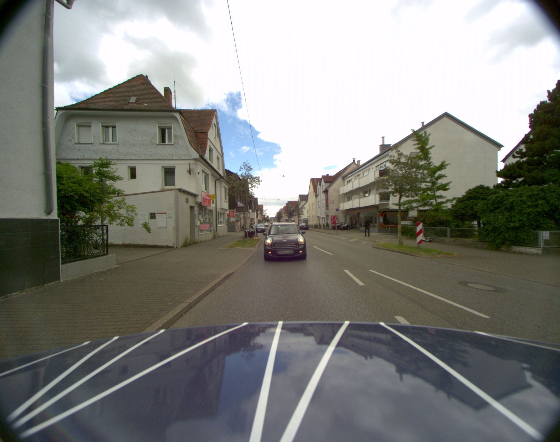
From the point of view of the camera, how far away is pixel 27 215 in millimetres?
4254

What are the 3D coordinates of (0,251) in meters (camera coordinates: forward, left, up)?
(3.78, 5.40, -0.55)

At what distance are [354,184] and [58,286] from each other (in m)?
29.5

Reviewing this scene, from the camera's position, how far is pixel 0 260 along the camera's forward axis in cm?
378

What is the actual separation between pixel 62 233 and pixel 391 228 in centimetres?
2754

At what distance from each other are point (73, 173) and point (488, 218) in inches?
662

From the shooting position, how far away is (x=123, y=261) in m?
8.42

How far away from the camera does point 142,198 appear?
1141 centimetres

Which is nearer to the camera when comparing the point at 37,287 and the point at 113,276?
the point at 37,287

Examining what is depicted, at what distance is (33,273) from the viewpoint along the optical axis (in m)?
4.31

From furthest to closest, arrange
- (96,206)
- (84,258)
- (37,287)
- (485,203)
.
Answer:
1. (485,203)
2. (96,206)
3. (84,258)
4. (37,287)

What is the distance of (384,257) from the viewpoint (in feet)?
29.9

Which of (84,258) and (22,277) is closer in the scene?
(22,277)

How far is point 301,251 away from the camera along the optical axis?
26.9 feet

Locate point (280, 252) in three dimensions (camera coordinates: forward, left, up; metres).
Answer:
(8.00, 0.03, -1.18)

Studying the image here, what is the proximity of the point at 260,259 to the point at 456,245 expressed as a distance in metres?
11.2

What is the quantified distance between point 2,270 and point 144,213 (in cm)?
817

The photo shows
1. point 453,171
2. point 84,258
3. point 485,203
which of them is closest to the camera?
point 84,258

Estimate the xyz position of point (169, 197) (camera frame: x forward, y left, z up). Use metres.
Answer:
(11.74, 6.68, 1.51)

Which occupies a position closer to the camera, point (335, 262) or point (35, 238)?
point (35, 238)

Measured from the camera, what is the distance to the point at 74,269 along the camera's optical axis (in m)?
5.31

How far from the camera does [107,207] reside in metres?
6.82

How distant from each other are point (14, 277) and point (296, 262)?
24.1 ft
